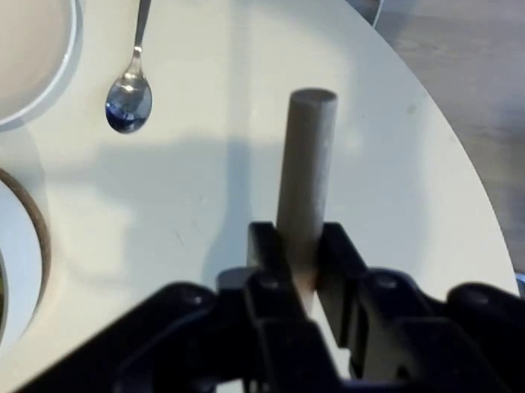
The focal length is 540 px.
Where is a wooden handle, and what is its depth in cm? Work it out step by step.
Pixel: (311, 116)
Edges: (279, 197), (324, 202)
Size in the image = sqrt((324 - 279)^2 + (202 - 197)^2) = 45 px
Physical size: about 1.3 cm
Depth = focal length * physical size / size in the image = 540 * 1.3 / 45 = 15.6 cm
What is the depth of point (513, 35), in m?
1.219
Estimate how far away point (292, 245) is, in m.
0.157
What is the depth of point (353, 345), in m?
0.133
